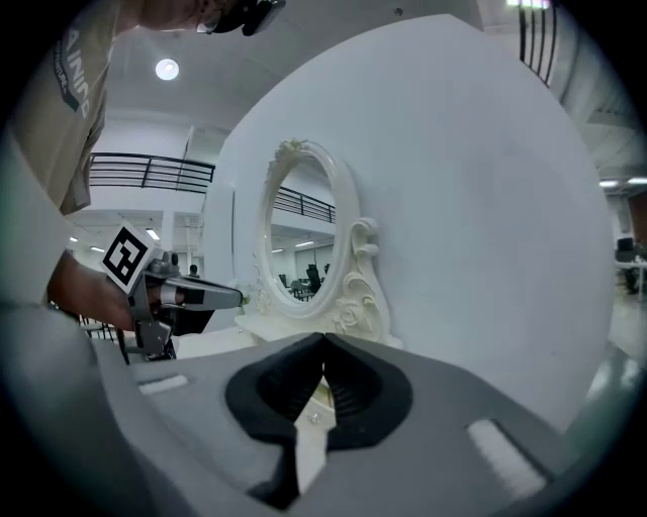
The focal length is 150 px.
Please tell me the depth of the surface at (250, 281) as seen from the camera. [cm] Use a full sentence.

The distance from the camera to the surface at (250, 281) is 80.2 cm.

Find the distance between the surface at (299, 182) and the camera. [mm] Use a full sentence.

The camera sees the surface at (299, 182) at a depth of 599 mm.

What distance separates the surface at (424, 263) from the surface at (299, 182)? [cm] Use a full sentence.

The surface at (424, 263) and the surface at (299, 182) sit about 55.4 cm from each other.

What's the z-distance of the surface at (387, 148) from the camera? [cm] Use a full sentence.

Relative to the camera, the surface at (387, 148) sits at a depth of 33.9 cm.

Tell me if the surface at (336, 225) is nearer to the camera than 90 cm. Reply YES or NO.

YES.

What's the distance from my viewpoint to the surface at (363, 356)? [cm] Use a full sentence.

The estimated depth of the surface at (363, 356) from the camera is 7.1 cm.

